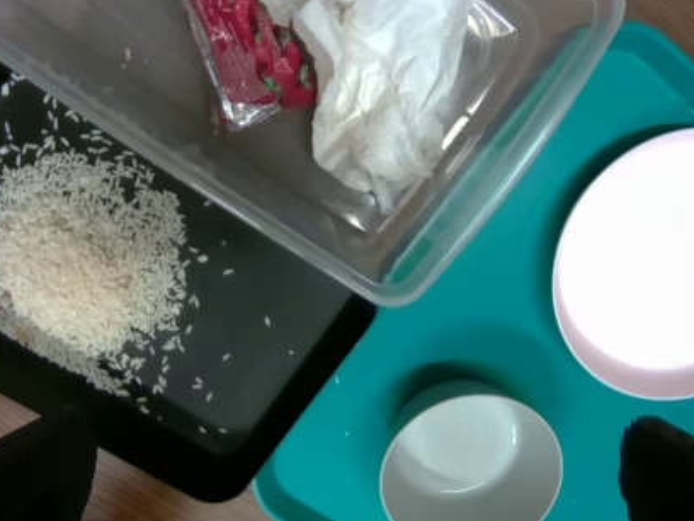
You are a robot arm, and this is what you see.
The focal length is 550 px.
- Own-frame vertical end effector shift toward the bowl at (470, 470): down
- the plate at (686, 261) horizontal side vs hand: right
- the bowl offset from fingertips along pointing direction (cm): 22.2
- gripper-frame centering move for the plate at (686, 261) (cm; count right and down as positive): (+22.8, +10.9)
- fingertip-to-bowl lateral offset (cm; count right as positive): +8.1
